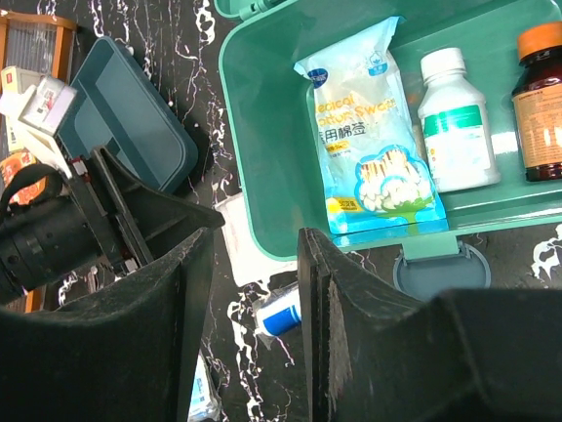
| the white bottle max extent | 9.8 centimeters |
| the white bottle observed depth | 25.9 centimeters |
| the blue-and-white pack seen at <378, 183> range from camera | 29.1 centimeters |
